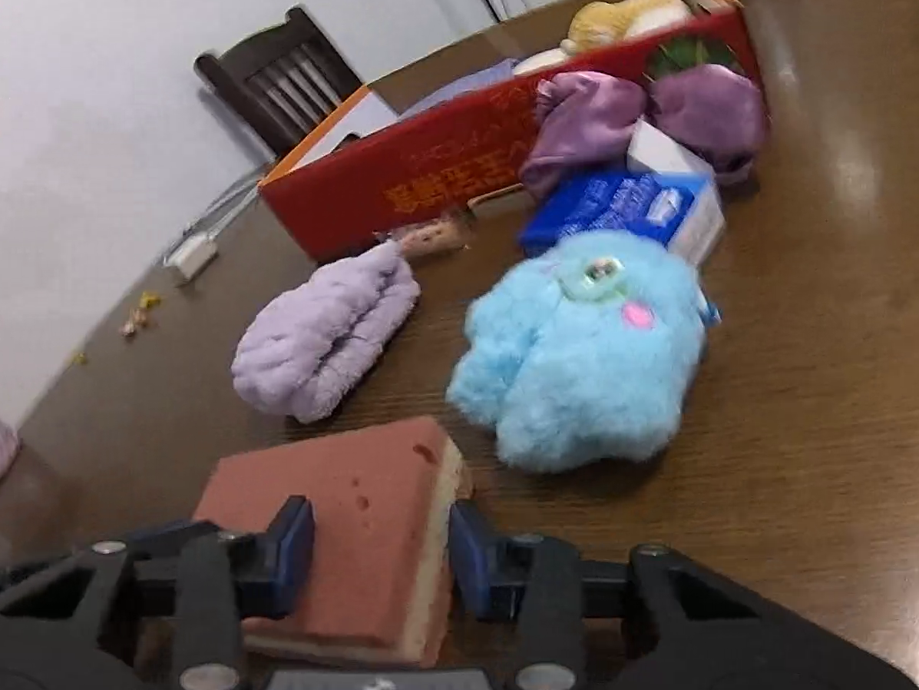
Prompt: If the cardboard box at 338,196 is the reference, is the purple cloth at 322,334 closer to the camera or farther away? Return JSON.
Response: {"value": "closer"}

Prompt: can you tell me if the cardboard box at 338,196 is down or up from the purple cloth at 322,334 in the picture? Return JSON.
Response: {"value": "up"}

